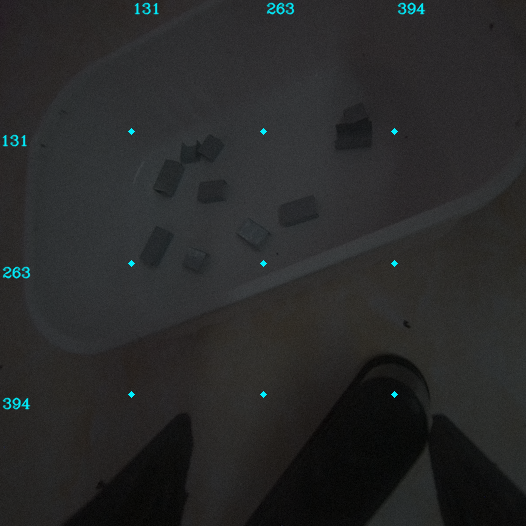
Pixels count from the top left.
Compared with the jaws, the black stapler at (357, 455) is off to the right.
